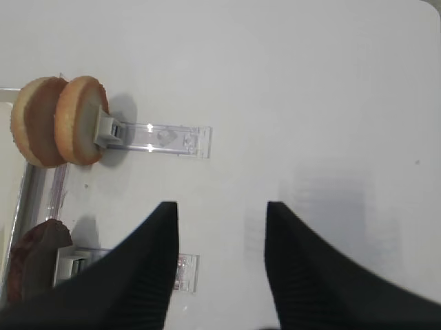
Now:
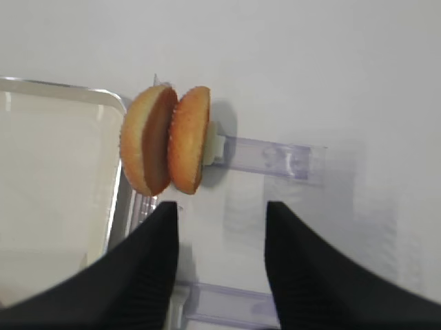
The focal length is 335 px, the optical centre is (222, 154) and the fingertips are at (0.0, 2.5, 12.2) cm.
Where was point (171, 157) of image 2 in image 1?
[55, 132]
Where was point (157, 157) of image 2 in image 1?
[44, 133]
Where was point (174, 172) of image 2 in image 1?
[57, 143]
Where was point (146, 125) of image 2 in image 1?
[28, 104]
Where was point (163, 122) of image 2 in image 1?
[51, 105]
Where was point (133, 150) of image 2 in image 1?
[17, 125]
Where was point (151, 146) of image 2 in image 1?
[37, 123]
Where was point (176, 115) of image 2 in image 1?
[59, 98]
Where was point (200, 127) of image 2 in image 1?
[73, 103]
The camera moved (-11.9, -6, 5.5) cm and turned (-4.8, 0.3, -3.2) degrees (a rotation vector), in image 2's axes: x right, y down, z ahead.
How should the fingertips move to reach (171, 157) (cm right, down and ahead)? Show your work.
In image 1: (55, 132)
Lens distortion: small
Corrected for the turn = (55, 132) rotated by (4.8, -0.3, 3.2) degrees = (53, 94)
Disparity in x = 53 − 171 = -118 px
Pixels from centre = 53 − 222 = -169 px
Depth = (focal length × move right − pixels from centre × move ahead) / disparity = (335 × (-11.9) − (-169) × 5.5) / (-118) = (-3986.5 − (-929.5)) / (-118) = -3057 / (-118) = 25.9 cm
Right of the camera = (x − centre x) × depth / focal length = (171 − 222) × 25.9 / 335 = -3.9 cm
Down from the camera = (y − centre y) × depth / focal length = (157 − 154) × 25.9 / 335 = 0.2 cm
Offset = (right, down, depth) − fingertips = (-3.9, 0.2, 25.9) − (0.0, 2.5, 12.2) = (-3.9, -2.3, 13.7) cm
Between the fingers? no
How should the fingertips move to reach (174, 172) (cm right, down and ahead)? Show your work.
In image 1: (57, 143)
Lens distortion: small
Corrected for the turn = (57, 143) rotated by (4.8, -0.3, 3.2) degrees = (55, 105)
Disparity in x = 55 − 174 = -119 px
Pixels from centre = 55 − 222 = -167 px
Depth = (focal length × move right − pixels from centre × move ahead) / disparity = (335 × (-11.9) − (-167) × 5.5) / (-119) = (-3986.5 − (-918.5)) / (-119) = -3068 / (-119) = 25.8 cm
Right of the camera = (x − centre x) × depth / focal length = (174 − 222) × 25.8 / 335 = -3.7 cm
Down from the camera = (y − centre y) × depth / focal length = (172 − 154) × 25.8 / 335 = 1.4 cm
Offset = (right, down, depth) − fingertips = (-3.7, 1.4, 25.8) − (0.0, 2.5, 12.2) = (-3.7, -1.1, 13.6) cm
Between the fingers? no
